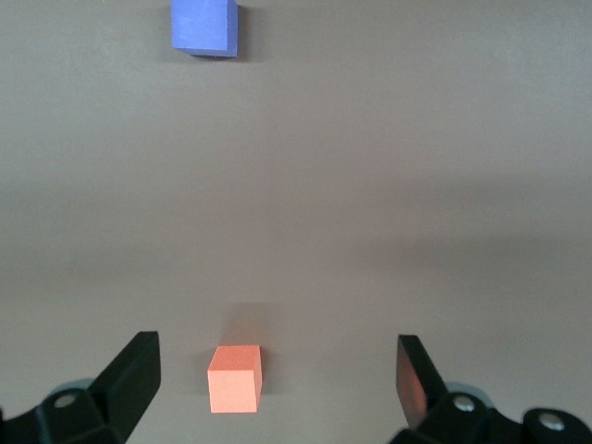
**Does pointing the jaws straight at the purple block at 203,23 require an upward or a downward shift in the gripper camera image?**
Aiming the end effector at the purple block at 203,23 requires, in the camera image, a move up.

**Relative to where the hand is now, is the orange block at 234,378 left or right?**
To line up with the orange block at 234,378, the gripper must shift left.

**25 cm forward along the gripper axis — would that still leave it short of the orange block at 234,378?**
Yes.

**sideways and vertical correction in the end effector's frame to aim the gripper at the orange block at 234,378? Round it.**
In the gripper's frame, pointing the fingers straight at the orange block at 234,378 calls for a shift of 8 cm left and 22 cm down.

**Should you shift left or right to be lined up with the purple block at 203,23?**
With respect to the fingers, the purple block at 203,23 is located on the left.

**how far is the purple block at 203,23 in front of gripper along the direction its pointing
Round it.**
The along-axis distance from the fingertips to the purple block at 203,23 works out to 28 cm.

